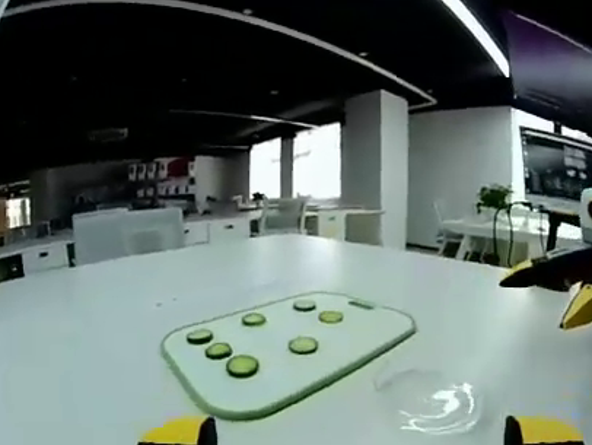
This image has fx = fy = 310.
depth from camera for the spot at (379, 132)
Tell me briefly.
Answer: The camera is separated from the spot at (379, 132) by 4.36 m.
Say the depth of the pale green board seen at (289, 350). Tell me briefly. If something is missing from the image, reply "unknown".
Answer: The pale green board seen at (289, 350) lies at roughly 0.30 m from the camera.
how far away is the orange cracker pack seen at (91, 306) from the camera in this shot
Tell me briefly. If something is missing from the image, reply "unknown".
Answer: unknown
